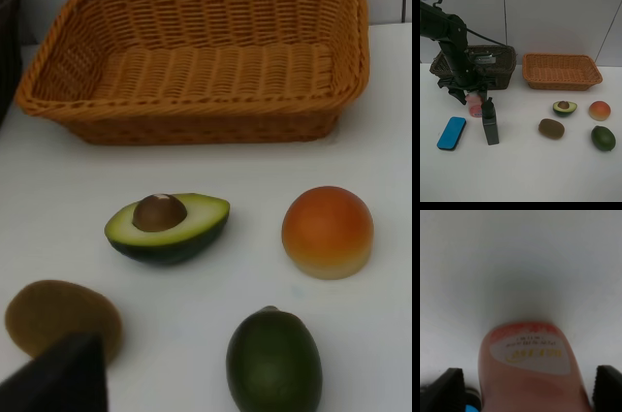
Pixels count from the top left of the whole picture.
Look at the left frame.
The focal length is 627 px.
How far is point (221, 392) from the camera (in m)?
0.404
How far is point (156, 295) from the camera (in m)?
0.458
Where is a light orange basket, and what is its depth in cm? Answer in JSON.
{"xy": [200, 120], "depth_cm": 52.4}
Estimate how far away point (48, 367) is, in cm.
10.1
